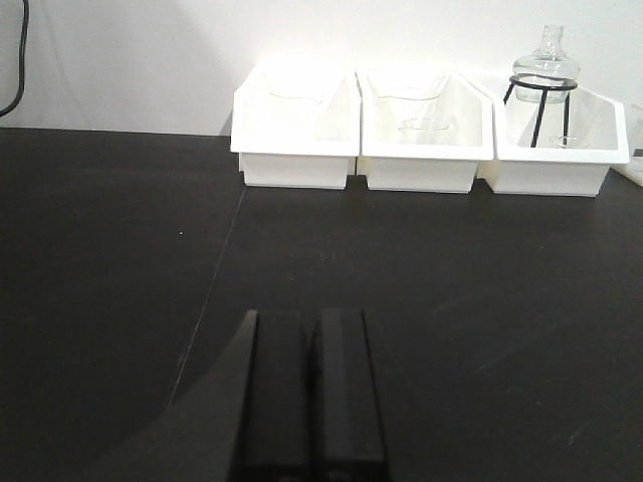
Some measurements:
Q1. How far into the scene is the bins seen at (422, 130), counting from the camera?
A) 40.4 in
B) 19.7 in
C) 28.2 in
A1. C

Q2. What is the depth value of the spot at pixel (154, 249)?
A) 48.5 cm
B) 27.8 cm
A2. A

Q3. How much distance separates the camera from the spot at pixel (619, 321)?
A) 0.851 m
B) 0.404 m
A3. B

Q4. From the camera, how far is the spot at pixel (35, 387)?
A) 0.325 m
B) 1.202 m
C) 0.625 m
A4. A

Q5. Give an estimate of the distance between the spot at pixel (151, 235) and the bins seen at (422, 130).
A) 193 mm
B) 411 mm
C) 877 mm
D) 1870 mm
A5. B

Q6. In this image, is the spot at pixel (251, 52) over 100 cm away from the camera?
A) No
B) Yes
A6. A

